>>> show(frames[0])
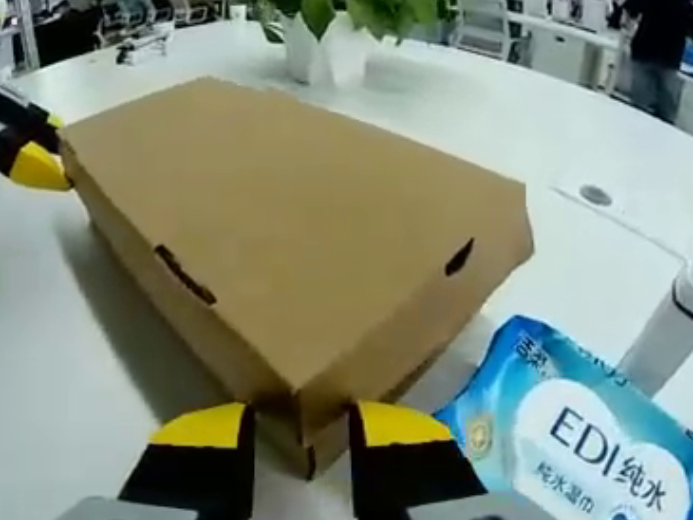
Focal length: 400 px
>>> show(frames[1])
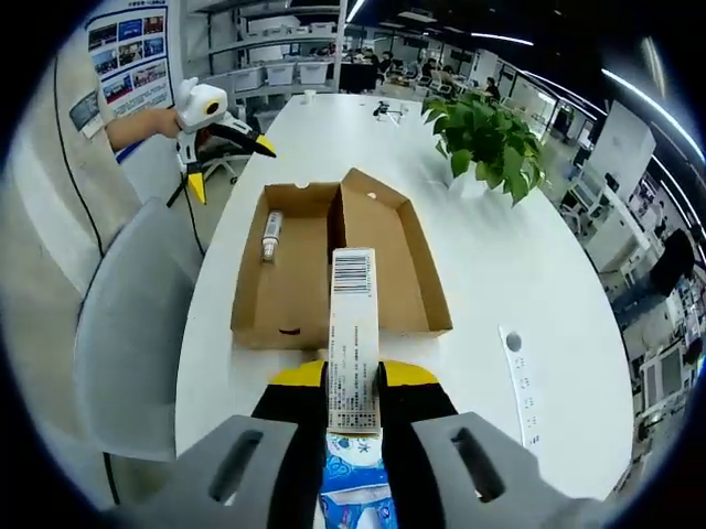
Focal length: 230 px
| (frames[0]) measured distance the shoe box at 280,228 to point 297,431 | 82 mm |
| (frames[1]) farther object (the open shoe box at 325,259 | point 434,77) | point 434,77 |
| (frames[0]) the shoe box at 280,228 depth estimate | 162 mm |
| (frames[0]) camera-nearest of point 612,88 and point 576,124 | point 576,124 |
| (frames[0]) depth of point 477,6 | 2607 mm |
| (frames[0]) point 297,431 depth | 117 mm |
